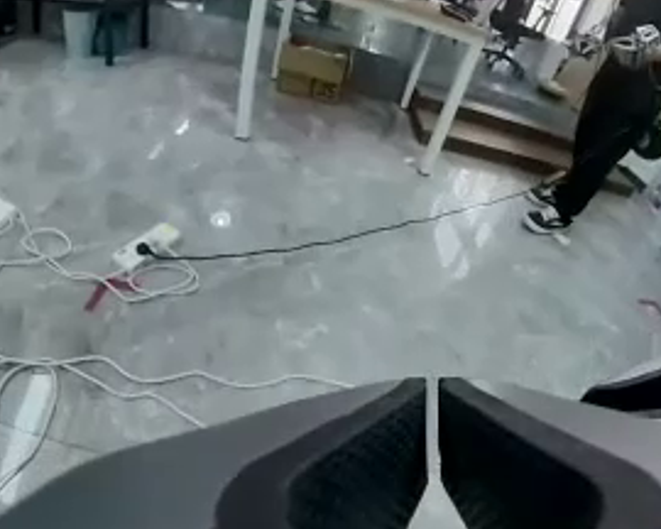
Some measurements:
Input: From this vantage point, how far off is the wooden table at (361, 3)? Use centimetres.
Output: 122.0 cm.
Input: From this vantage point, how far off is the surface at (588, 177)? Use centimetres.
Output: 146.5 cm.
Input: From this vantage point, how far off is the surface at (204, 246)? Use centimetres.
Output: 118.7 cm.
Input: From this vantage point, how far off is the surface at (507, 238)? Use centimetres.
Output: 151.5 cm.
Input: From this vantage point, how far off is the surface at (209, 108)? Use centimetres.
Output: 183.5 cm.
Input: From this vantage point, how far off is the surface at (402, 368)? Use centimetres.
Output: 99.6 cm.
